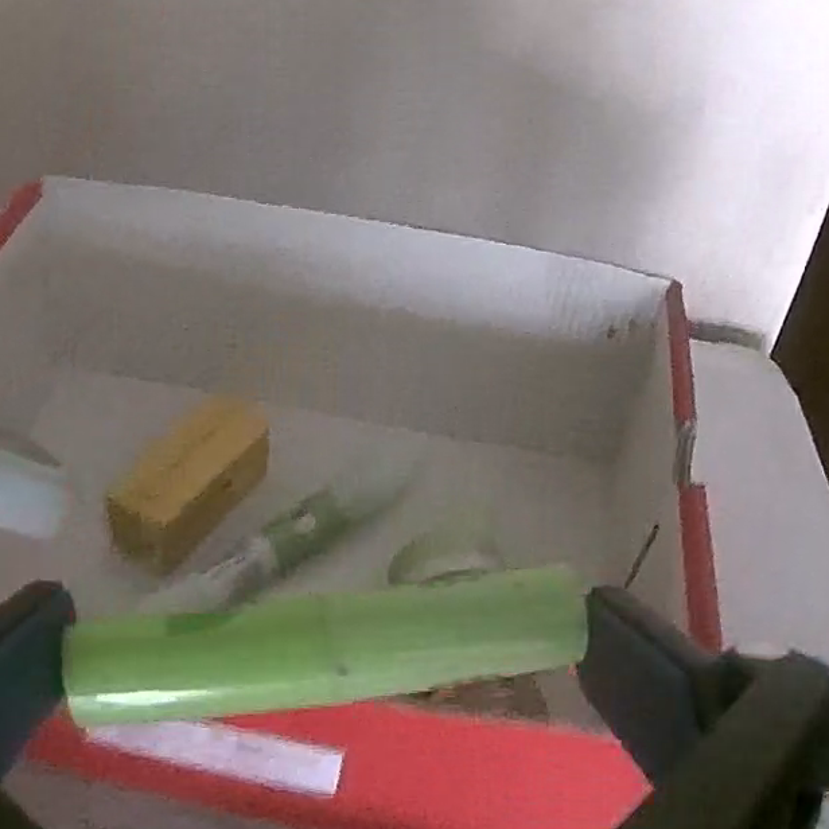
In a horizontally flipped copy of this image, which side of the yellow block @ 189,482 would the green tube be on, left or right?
Left
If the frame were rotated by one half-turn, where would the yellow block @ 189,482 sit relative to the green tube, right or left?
Right
